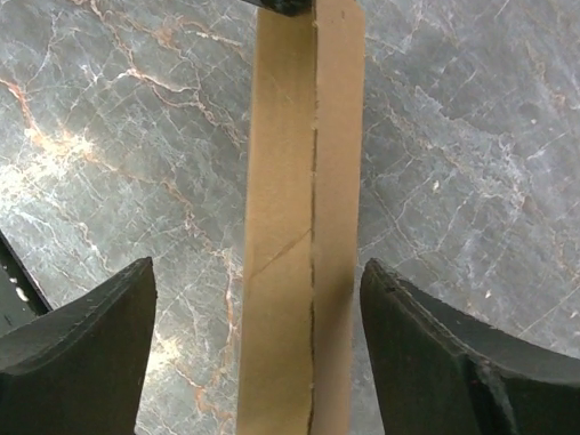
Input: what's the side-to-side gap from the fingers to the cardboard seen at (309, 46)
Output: 1.6 centimeters right.
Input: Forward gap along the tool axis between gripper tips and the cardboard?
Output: 4.9 centimeters.
